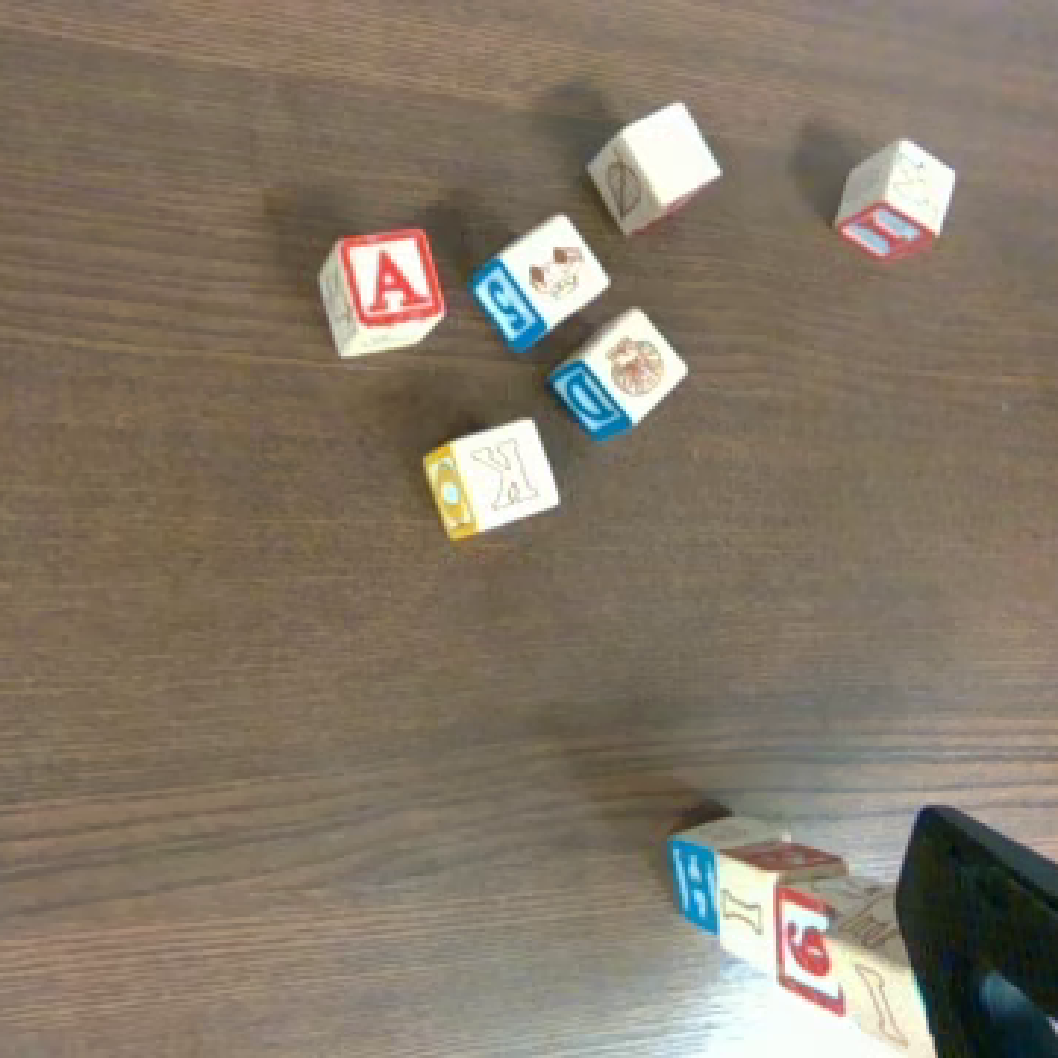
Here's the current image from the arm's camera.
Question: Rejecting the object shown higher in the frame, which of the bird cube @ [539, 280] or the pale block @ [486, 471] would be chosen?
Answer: the pale block

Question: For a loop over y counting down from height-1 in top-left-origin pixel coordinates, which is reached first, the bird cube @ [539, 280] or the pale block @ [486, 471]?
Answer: the pale block

